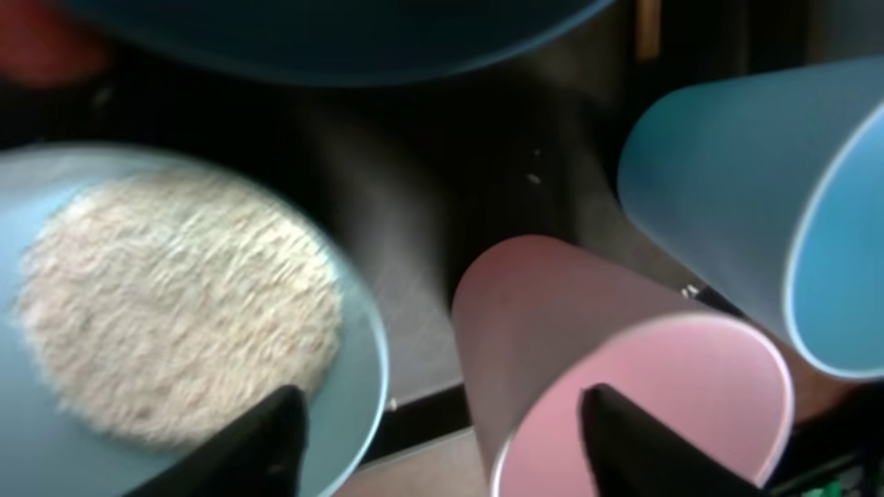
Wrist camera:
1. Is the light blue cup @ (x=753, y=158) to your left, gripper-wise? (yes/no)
no
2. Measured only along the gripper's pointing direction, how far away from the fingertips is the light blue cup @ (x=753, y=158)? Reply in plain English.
Along the tool axis, the light blue cup @ (x=753, y=158) sits beyond the tool tip by 3.1 cm.
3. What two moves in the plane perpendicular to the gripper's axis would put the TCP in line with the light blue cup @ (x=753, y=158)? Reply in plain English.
Aligning the claw with the light blue cup @ (x=753, y=158) in the end effector's frame takes 7.2 cm to the right and 4.6 cm up.
